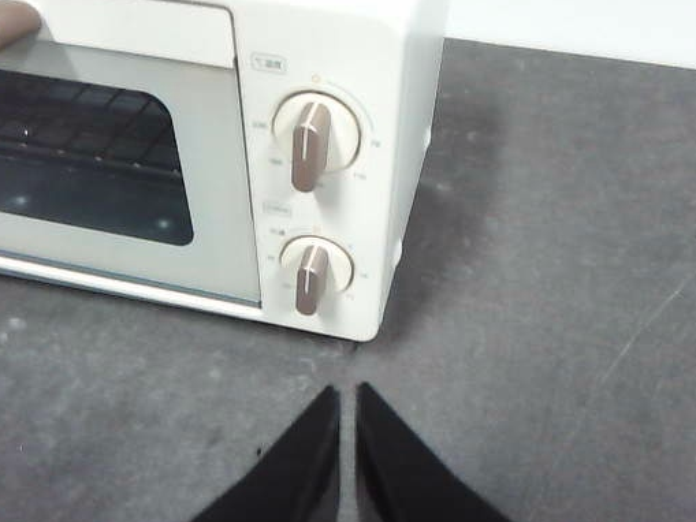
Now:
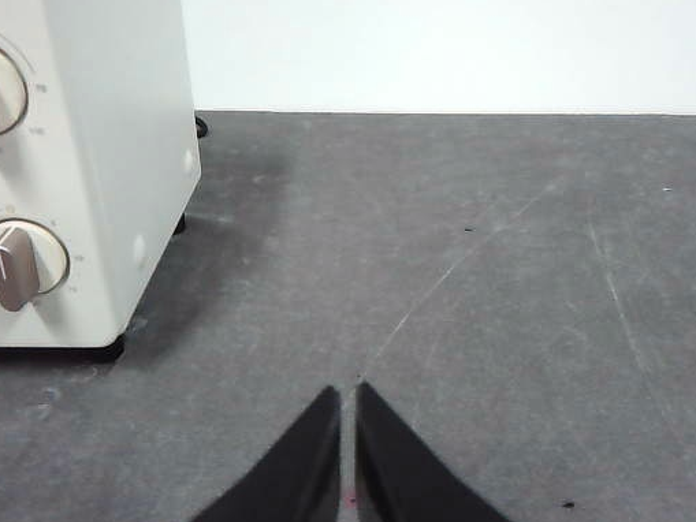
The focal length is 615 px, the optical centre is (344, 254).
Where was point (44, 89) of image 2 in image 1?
[377, 144]
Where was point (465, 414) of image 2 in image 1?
[691, 469]
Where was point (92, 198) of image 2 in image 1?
[388, 230]
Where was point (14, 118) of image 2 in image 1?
[343, 163]
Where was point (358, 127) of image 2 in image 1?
[577, 76]
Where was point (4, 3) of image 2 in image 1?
[365, 71]
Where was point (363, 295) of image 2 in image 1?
[586, 306]
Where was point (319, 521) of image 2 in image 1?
on the gripper
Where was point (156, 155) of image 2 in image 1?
[417, 151]
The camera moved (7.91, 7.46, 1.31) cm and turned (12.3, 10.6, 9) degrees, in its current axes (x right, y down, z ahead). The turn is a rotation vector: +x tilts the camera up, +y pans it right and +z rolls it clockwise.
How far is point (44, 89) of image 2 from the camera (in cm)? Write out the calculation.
Same point in image 1: (377, 144)
Lens distortion: small
Corrected for the turn = (377, 144) rotated by (-12.3, -10.6, -9) degrees = (256, 282)
Shift in x = 256 - 44 = 212 px
Pixels from centre = 256 - 344 = -88 px
Depth = (focal length * move right - pixels from centre * move ahead) / shift = (615 * 7.91 - (-88) * 1.31) / 212 = (4864.65 - (-115.28)) / 212 = 4979.93 / 212 = 23.5 cm
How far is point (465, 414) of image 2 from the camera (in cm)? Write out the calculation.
Same point in image 1: (691, 469)
Lens distortion: small
Corrected for the turn = (691, 469) rotated by (-12.3, -10.6, -9) degrees = (616, 552)
Shift in x = 616 - 465 = 151 px
Pixels from centre = 616 - 344 = 272 px
Depth = (focal length * move right - pixels from centre * move ahead) / shift = (615 * 7.91 - 272 * 1.31) / 151 = (4864.65 - 356.32) / 151 = 4508.33 / 151 = 29.9 cm
